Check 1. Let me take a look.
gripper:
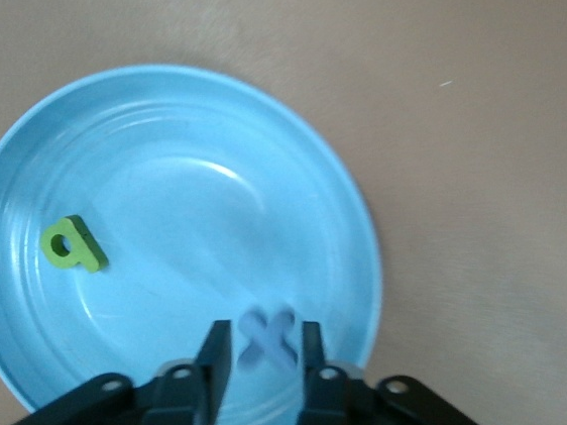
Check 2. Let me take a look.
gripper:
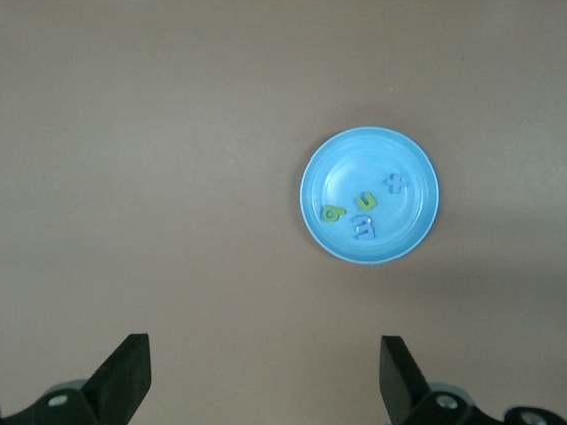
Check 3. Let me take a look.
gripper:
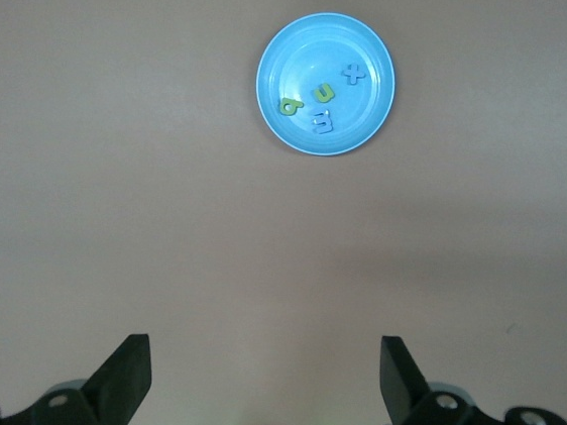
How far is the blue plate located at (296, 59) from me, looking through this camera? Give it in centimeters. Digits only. 57.8
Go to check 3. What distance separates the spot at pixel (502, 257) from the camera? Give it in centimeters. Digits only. 61.0
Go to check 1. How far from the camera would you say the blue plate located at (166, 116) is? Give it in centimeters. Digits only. 18.5
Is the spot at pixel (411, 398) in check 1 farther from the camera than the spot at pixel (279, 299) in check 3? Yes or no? no
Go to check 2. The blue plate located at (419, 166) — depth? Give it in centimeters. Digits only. 56.7
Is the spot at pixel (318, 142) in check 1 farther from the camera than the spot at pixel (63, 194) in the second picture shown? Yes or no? no
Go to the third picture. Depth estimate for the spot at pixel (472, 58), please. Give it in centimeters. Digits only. 56.4
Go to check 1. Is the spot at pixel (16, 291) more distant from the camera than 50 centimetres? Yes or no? no
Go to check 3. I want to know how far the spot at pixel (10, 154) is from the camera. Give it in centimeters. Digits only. 64.3
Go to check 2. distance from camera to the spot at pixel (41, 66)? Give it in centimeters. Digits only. 64.0
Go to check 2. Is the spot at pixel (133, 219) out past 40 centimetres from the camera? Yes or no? yes
